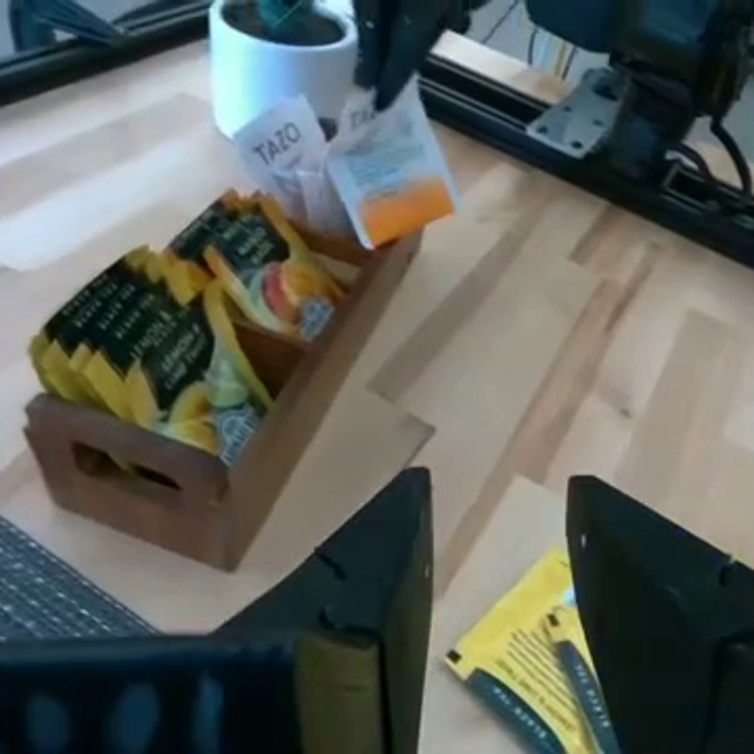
In my own camera frame, to point at the white pot at pixel 275,53 I have to go up.
Depth-wise, along the approach, the white pot at pixel 275,53 lies in front of the fingers by 365 millimetres.
I need to move sideways to line up with the white pot at pixel 275,53, and the move is 118 millimetres to the left.
